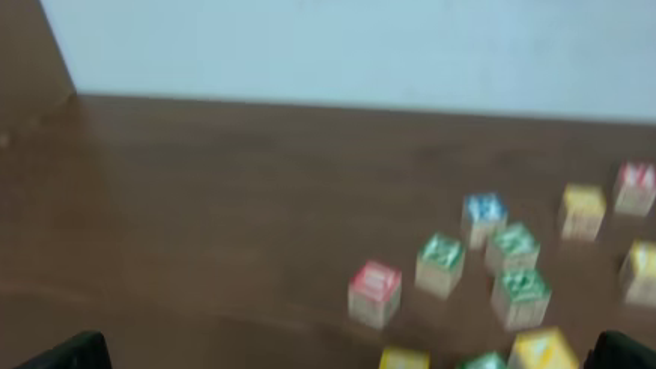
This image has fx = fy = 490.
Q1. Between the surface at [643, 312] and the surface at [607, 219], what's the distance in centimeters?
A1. ~10.7 centimetres.

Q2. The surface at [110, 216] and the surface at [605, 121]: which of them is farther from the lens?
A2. The surface at [605, 121].

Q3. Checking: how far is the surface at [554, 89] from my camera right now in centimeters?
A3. ~56.9 centimetres.

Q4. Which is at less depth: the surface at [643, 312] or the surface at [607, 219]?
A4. The surface at [643, 312].

